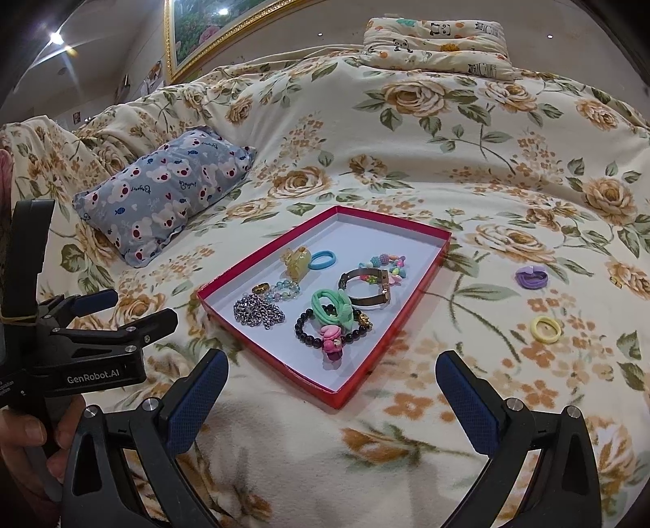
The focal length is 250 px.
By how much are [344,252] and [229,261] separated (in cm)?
19.9

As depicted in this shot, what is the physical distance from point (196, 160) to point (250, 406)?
72.7 centimetres

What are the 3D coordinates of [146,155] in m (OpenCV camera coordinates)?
(-0.569, -0.382, 0.549)

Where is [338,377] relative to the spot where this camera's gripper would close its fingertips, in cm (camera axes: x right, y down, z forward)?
(0.6, 4.7, 7.2)

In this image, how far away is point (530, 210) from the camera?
38.1 cm

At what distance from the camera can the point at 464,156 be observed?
482 millimetres

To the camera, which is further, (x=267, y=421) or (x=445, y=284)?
(x=445, y=284)

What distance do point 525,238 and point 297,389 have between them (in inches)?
16.19

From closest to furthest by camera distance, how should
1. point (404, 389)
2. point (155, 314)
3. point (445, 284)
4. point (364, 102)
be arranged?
1. point (155, 314)
2. point (404, 389)
3. point (445, 284)
4. point (364, 102)

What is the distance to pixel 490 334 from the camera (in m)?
0.204

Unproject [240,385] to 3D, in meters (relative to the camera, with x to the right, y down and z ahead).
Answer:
(-0.078, 0.092, 0.193)

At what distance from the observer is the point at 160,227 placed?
541 millimetres

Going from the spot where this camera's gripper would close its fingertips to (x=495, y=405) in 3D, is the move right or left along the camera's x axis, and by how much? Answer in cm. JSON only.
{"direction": "right", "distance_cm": 5.5}

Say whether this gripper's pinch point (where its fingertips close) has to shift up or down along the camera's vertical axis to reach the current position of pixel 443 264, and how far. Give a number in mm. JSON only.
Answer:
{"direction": "up", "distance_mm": 56}

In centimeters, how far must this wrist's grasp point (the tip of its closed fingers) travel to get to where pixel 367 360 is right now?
7.0

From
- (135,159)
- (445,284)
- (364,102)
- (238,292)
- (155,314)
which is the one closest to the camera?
(155,314)

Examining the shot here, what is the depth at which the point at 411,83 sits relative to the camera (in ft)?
1.554

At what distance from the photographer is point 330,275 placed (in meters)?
0.323

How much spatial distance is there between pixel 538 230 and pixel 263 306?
18.91 inches

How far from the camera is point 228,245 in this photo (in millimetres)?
459

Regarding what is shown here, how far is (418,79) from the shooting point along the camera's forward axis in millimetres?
468

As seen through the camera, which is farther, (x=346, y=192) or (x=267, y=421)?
(x=346, y=192)

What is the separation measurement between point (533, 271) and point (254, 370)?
0.345m

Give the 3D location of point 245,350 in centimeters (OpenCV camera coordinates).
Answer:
(-8.4, 7.1, 23.2)

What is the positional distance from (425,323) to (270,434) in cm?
17.4

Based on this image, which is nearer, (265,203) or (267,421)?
(267,421)

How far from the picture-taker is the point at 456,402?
0.276ft
